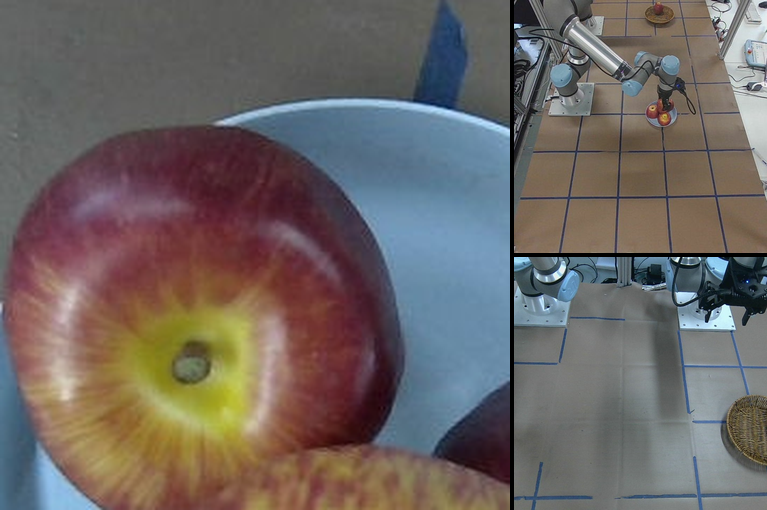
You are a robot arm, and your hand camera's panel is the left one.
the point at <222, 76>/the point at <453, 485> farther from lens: The point at <222, 76>.
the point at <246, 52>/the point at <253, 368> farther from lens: The point at <246, 52>.
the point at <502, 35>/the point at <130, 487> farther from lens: The point at <502, 35>.
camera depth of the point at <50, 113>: 0.240 metres.
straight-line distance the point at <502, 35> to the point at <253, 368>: 0.108 metres.
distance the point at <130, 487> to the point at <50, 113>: 0.103 metres.
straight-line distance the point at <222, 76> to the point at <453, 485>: 0.132 metres.
